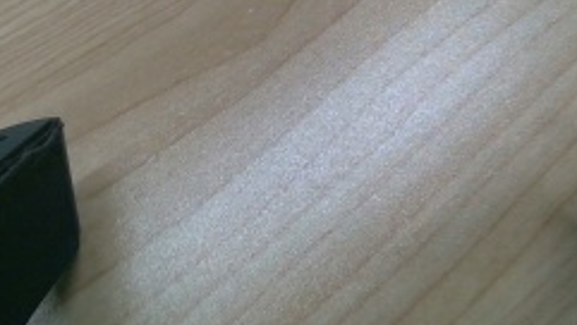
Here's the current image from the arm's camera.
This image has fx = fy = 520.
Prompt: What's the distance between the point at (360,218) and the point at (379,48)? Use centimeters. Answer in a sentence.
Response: A straight line from the point at (360,218) to the point at (379,48) would be 3.8 cm long.

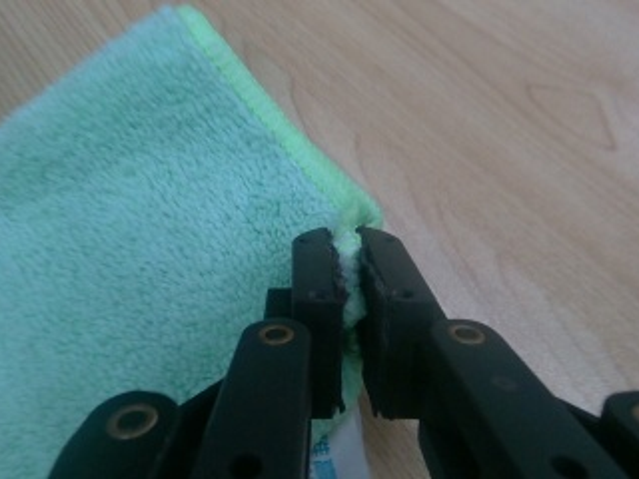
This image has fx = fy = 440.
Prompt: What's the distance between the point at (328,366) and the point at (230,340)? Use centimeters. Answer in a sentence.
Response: A straight line from the point at (328,366) to the point at (230,340) would be 2.8 cm long.

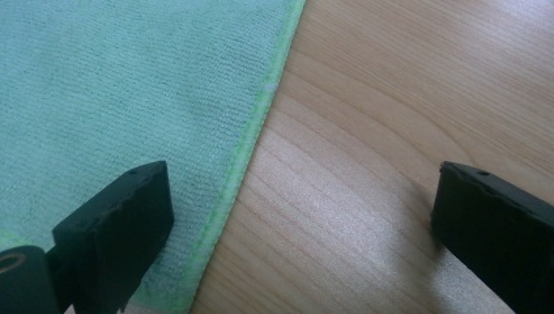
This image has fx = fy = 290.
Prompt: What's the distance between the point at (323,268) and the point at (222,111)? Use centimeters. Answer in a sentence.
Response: A straight line from the point at (323,268) to the point at (222,111) would be 6.9 cm long.

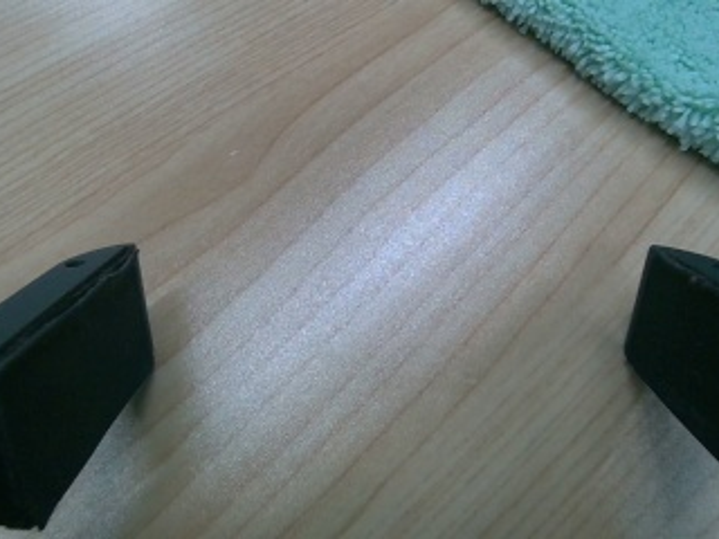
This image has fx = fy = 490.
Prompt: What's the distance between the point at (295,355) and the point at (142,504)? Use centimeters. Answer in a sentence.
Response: A straight line from the point at (295,355) to the point at (142,504) would be 3.7 cm long.

